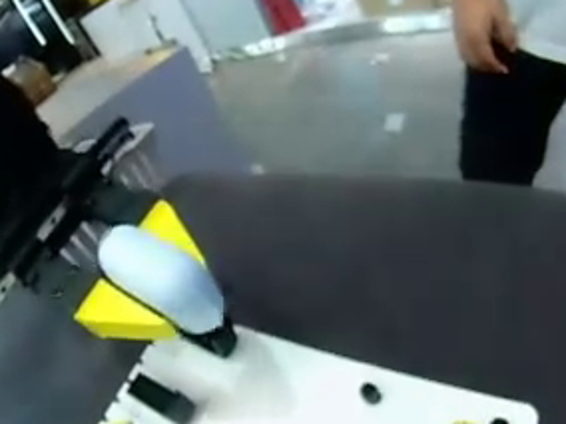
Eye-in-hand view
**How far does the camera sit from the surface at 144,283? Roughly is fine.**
15 centimeters.

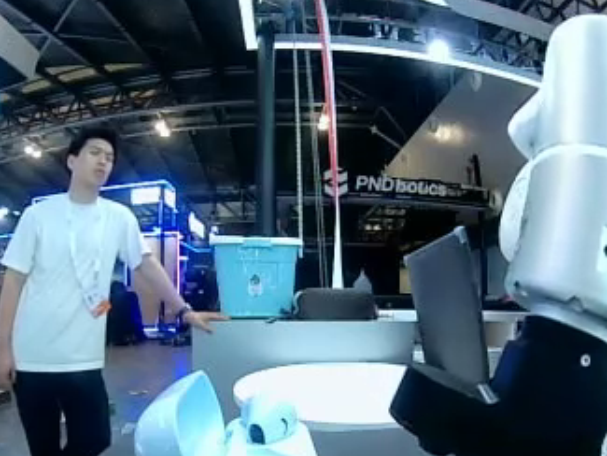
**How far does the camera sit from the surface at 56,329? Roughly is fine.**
102 centimeters.

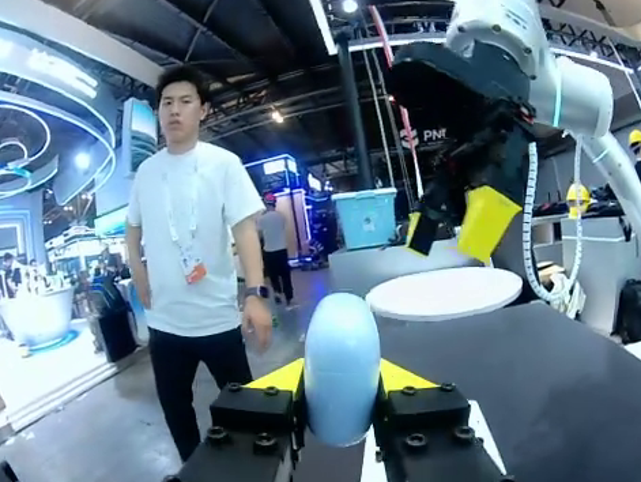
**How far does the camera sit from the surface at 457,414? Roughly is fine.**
6 centimeters.

